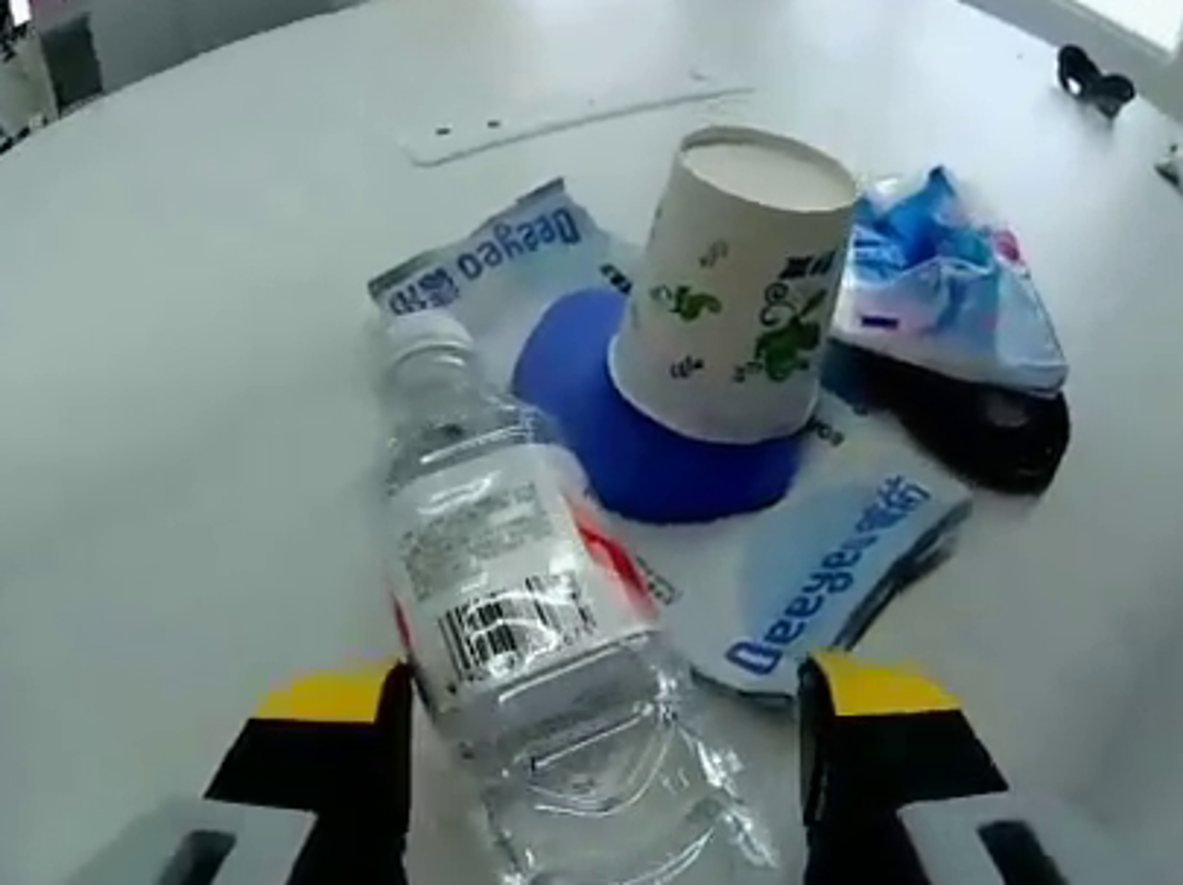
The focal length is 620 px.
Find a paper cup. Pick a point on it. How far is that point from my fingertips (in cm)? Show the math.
Where the fingertips would meet: pixel (573, 645), depth ≈ 12.4 cm
Paper cup: pixel (717, 346), depth ≈ 16.9 cm
Ahead = object depth - fingertip depth = 16.9 - 12.4 = 4.5 cm
Right of the fingertips ≈ 3.9 cm
Down from the fingertips ≈ -6.7 cm
Straight-line distance = √(ahead² + right² + down²) = √(4.5² + 3.9² + (-6.7)²) = 9.0 cm
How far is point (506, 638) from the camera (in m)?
0.107
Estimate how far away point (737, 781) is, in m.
0.137
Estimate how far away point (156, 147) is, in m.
0.401
